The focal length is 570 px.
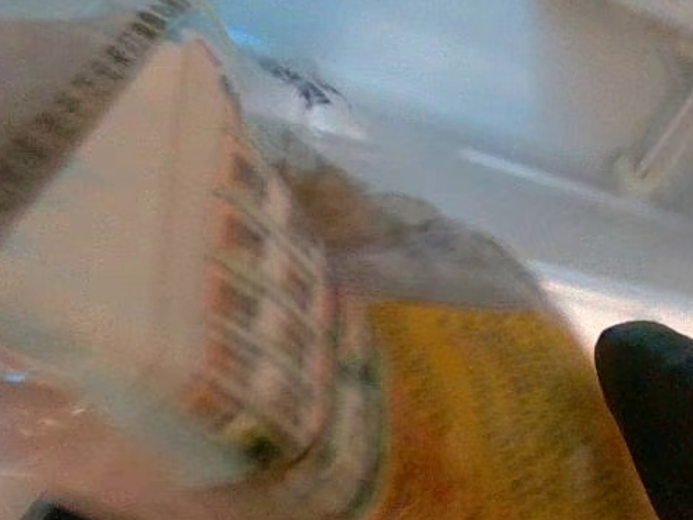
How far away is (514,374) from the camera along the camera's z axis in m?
0.09

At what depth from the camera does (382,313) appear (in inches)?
3.12

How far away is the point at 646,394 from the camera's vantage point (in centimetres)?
8.0

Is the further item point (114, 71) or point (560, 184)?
point (560, 184)

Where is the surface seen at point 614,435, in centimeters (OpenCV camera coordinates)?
(4.2, 2.7, 8.4)

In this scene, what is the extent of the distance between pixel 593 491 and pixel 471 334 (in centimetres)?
2.8

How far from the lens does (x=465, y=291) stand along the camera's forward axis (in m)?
0.09

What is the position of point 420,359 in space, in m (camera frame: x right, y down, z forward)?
(0.010, 0.014, 0.078)

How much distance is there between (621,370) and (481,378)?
24mm

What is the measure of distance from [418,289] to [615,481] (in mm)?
41

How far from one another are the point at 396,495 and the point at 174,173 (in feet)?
0.14

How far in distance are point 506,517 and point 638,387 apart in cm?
2.9

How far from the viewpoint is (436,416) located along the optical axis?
0.07m

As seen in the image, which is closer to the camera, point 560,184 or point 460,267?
point 460,267

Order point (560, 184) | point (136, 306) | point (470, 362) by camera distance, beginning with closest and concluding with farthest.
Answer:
point (136, 306), point (470, 362), point (560, 184)

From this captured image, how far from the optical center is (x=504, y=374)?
85 mm

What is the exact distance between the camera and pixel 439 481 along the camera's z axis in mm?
68

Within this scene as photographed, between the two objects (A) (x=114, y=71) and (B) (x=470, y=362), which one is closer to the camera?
(A) (x=114, y=71)

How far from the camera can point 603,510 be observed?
0.254 ft

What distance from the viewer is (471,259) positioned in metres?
0.10

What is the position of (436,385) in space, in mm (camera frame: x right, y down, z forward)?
(12, 17, 76)

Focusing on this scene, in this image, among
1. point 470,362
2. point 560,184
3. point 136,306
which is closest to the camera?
point 136,306

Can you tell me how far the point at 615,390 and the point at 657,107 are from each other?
296mm
